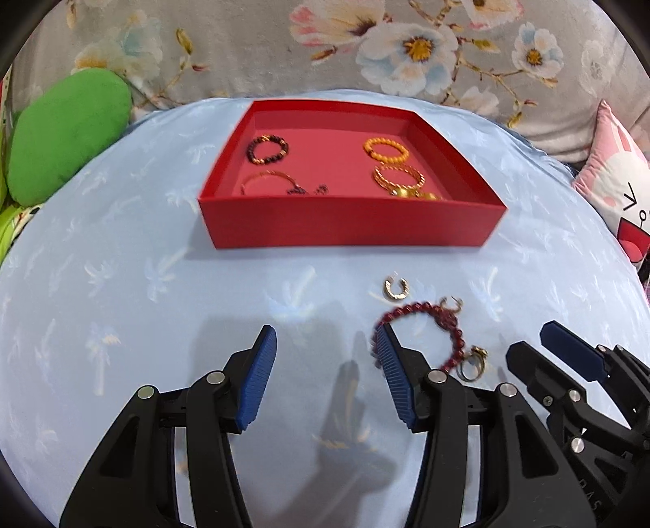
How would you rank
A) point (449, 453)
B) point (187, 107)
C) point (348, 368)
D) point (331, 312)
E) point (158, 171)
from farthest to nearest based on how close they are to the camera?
1. point (187, 107)
2. point (158, 171)
3. point (331, 312)
4. point (348, 368)
5. point (449, 453)

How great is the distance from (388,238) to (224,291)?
125 mm

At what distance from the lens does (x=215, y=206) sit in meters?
0.145

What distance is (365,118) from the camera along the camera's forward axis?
12.58 inches

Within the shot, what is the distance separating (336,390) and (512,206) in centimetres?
32.6

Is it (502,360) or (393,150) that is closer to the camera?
(502,360)

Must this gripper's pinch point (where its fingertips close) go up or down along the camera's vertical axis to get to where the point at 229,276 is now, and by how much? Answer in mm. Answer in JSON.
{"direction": "up", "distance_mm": 26}

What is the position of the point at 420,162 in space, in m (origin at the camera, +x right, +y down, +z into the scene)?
(0.126, -0.133, 0.295)

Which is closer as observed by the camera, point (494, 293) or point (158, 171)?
point (494, 293)

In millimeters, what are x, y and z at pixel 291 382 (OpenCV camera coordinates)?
(-20, 68, 130)

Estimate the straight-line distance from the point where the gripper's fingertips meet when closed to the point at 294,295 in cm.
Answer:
4.1

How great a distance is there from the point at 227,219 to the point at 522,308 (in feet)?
0.821

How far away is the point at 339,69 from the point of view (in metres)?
0.403

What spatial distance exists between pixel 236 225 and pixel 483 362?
194 millimetres

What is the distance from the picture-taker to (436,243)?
0.640 feet

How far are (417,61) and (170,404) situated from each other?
2.027 ft

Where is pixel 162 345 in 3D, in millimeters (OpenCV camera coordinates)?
(-106, 53, 131)

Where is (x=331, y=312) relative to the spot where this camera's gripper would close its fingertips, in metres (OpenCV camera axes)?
(0.004, -0.003, 0.028)

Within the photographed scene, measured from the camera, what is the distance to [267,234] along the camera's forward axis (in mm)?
171

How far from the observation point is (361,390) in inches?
5.12

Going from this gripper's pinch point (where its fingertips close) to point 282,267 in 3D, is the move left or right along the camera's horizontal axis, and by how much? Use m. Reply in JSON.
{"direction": "left", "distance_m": 0.030}

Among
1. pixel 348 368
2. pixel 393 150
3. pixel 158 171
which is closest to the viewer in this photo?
pixel 348 368

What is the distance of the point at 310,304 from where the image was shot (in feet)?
0.528

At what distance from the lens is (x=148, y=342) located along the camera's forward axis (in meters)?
0.130

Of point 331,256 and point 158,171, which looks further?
point 158,171

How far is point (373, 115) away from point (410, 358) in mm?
343

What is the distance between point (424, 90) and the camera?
0.441 metres
